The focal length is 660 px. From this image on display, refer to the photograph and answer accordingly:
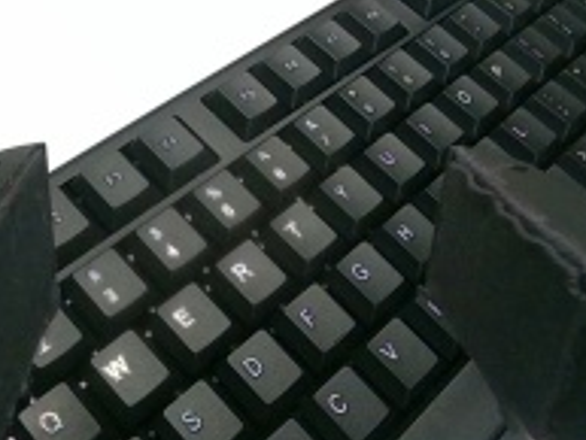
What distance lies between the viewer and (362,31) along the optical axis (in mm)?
215

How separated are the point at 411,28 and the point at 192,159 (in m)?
0.095

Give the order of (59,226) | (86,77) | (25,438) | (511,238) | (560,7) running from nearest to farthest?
(511,238) < (25,438) < (59,226) < (86,77) < (560,7)

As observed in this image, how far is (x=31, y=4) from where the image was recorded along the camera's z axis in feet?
0.713

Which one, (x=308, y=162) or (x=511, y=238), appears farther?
(x=308, y=162)

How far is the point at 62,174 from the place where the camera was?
0.162 meters

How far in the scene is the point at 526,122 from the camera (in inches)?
8.26

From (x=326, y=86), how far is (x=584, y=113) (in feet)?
0.268

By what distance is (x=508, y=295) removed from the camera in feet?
0.311

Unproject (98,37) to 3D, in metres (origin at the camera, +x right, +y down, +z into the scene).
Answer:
(-0.065, -0.061, 0.217)

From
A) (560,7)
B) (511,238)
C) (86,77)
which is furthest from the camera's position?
(560,7)

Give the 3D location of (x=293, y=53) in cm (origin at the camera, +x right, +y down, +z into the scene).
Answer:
(-0.1, -5.0, 20.1)

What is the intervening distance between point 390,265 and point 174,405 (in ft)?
0.216

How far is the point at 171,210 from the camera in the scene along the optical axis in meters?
0.162

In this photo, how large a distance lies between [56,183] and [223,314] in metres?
0.054

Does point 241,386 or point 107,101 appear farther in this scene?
point 107,101

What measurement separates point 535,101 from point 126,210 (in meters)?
0.133

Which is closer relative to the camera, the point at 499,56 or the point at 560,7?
the point at 499,56

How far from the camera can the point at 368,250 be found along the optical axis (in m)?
0.172

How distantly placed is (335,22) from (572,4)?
0.091 m

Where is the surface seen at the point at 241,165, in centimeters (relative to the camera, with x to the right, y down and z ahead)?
(-1.4, -1.5, 17.8)

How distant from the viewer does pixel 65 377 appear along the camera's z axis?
138mm

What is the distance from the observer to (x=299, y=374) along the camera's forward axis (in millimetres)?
150
